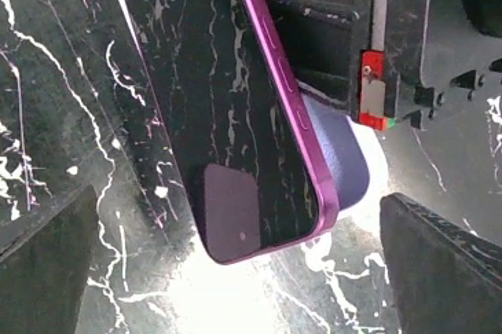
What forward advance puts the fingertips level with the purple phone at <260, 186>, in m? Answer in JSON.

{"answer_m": 0.017}

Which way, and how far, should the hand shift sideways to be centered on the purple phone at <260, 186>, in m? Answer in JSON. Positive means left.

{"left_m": -0.006}

